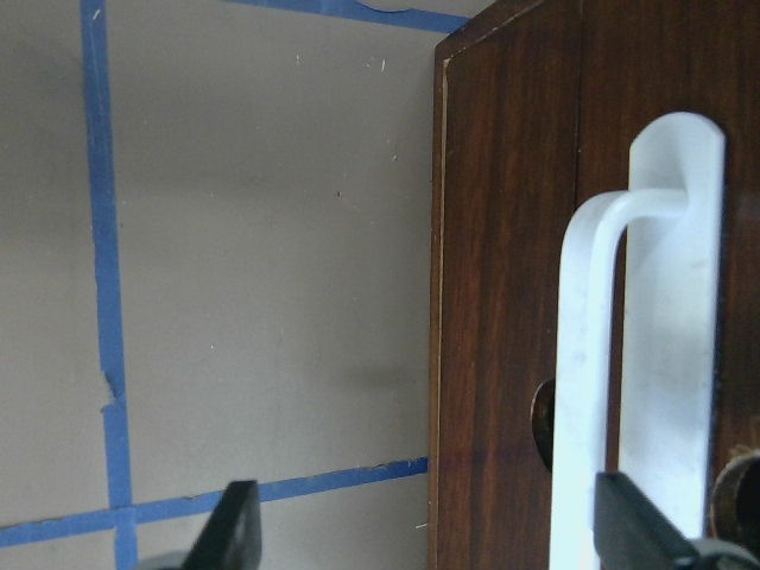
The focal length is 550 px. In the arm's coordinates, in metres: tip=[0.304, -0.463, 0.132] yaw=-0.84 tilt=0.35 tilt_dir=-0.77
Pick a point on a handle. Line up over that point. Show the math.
Handle: pixel (669, 213)
Where the gripper would land: (318, 381)
Gap right in the picture ≈ 0.056 m
Gap up in the picture ≈ 0.077 m
Picture right, in the arm's axes = (cos(yaw), sin(yaw)) = (cos(-0.84), sin(-0.84)) = (0.667, -0.745)
Picture up, in the arm's axes = (-sin(yaw), cos(yaw)) = (0.745, 0.667)
Move = gap right · picture right + gap up · picture up = 0.056 · (0.667, -0.745) + 0.077 · (0.745, 0.667) = (0.095, 0.010) m
New position = tip + move = (0.304, -0.463) + (0.095, 0.010) = (0.399, -0.453) m
Distance to move = √(0.095² + 0.010²) = 0.096 m
Lined up to begin with (within 0.02 m)? 0.096 ≥ 0.02, so no
